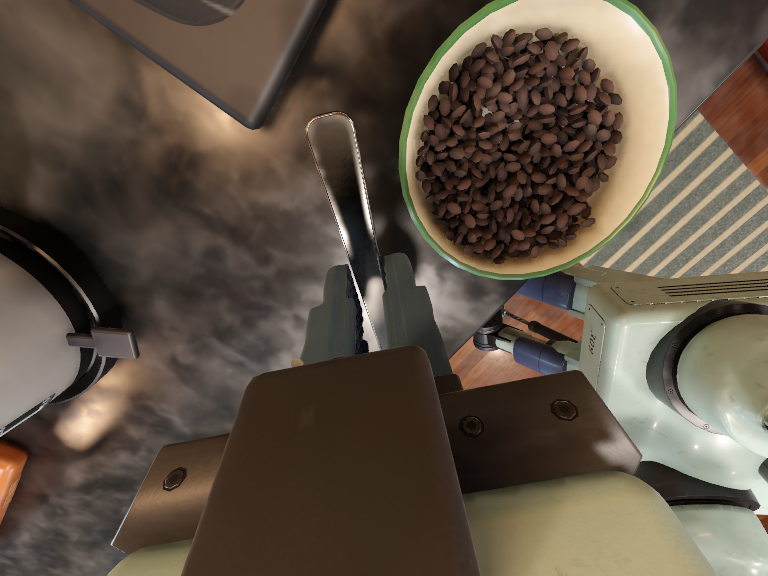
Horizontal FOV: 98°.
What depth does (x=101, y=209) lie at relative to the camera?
9.85 inches

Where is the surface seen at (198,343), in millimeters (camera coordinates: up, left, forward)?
(-50, 167, 302)

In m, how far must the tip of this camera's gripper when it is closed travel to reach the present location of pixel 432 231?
0.07

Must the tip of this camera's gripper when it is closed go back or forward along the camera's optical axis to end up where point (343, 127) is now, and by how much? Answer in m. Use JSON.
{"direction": "back", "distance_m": 0.043}

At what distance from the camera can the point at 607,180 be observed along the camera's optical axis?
0.673ft

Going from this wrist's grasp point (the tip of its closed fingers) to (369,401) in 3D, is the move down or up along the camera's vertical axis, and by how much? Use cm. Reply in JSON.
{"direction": "down", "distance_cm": 1.8}

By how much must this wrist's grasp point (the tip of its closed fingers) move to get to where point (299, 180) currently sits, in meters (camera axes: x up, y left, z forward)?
(0.076, 0.056, 0.084)

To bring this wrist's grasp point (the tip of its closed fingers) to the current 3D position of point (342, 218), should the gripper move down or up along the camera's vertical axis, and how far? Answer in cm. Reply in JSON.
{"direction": "up", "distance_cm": 2.6}

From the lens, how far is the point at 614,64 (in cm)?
17.9

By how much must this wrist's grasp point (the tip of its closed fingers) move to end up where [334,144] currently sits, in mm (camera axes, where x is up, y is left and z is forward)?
(49, 12, -40)

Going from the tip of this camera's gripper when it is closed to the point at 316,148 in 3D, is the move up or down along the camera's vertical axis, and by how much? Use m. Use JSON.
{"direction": "up", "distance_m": 0.048}

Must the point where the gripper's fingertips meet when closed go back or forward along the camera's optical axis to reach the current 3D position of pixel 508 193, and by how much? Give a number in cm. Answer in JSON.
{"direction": "forward", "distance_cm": 5.2}

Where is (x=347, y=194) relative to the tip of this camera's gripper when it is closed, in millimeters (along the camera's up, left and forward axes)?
(34, 9, -30)

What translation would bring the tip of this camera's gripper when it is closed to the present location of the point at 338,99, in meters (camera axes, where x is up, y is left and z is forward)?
(0.122, 0.025, 0.063)

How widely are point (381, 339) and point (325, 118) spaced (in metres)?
0.10

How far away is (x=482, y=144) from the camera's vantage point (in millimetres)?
206

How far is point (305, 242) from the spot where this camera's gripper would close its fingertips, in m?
0.12

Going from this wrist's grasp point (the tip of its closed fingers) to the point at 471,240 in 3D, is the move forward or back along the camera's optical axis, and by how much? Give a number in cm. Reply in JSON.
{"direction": "forward", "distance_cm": 4.9}

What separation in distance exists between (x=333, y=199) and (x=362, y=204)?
0.037 ft
